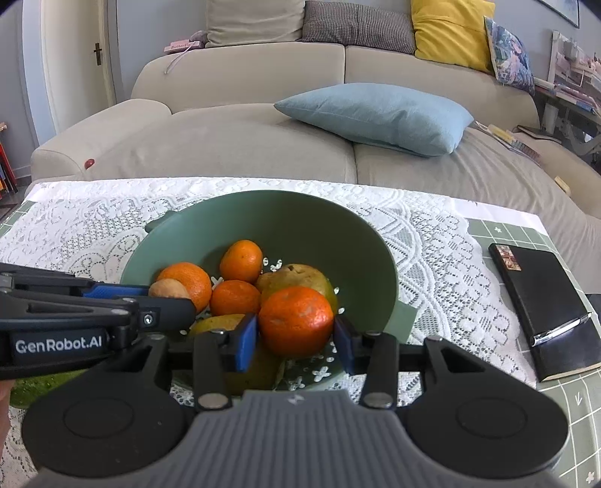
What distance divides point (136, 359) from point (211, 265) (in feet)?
0.660

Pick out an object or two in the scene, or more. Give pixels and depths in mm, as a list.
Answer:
- green bowl (286, 218): 270 mm
- tangerine (296, 320): 131 mm

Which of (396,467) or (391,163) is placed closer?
(396,467)

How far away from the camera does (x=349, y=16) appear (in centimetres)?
85.5

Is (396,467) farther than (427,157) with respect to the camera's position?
No

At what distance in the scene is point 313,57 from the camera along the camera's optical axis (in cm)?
93.7

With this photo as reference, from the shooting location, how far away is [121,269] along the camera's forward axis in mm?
298

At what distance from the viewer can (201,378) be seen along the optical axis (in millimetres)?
65

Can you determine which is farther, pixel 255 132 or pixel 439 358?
pixel 255 132

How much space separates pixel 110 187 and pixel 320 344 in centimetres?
54.4

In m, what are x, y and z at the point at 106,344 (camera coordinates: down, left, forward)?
(0.031, 0.064, 0.076)

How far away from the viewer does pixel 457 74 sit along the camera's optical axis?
86.8cm

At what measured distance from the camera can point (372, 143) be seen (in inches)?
24.01

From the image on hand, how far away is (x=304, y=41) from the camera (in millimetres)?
949

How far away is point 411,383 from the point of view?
200 mm

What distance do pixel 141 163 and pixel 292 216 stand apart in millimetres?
498

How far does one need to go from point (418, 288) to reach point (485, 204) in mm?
302

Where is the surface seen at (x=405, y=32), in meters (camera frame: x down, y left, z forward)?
(-0.936, -0.462, 0.852)
